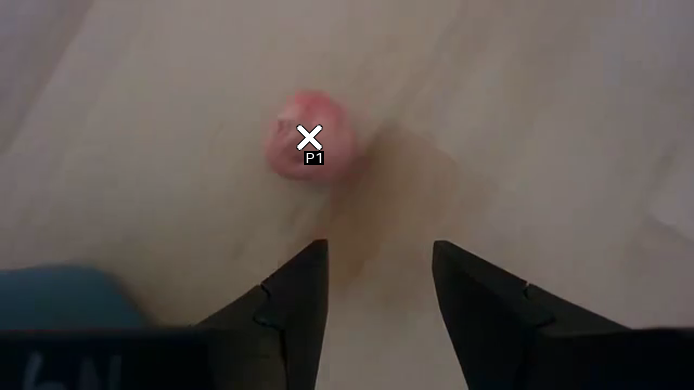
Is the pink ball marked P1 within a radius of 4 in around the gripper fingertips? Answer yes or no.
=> Yes.
